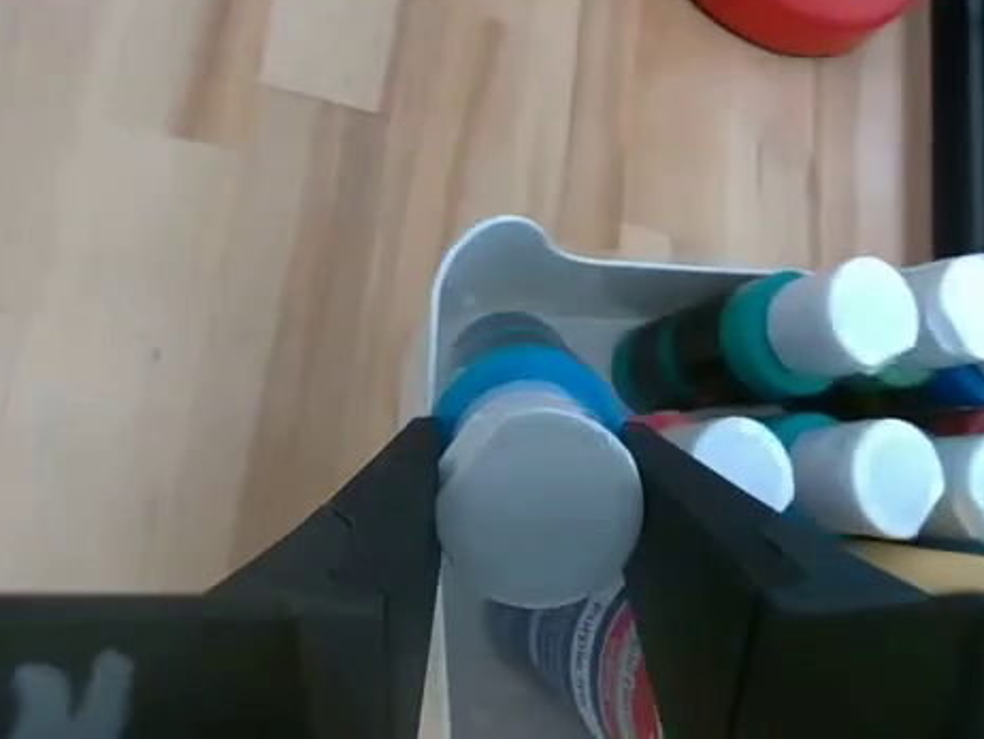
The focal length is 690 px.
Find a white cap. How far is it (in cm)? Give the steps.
Pixel: (842, 314)
Endpoints: (774, 348), (912, 296)
Apparent size = √((912 - 774)² + (348 - 296)²) = 147 px
True size ≈ 3.4 cm
Depth = focal length · true size / apparent size = 690 · 3.4 / 147 = 16.0 cm
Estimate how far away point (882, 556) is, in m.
0.148
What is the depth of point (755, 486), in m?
0.151
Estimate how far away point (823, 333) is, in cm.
15.7
